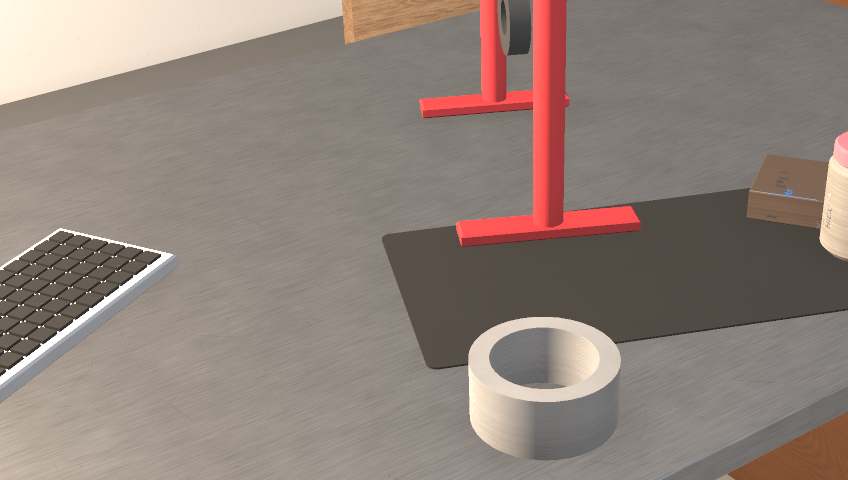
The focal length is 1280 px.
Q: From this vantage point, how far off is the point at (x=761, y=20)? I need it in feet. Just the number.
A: 5.3
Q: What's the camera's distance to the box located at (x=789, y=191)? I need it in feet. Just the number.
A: 3.7
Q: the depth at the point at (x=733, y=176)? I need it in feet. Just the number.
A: 4.0
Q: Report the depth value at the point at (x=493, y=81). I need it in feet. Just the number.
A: 4.5
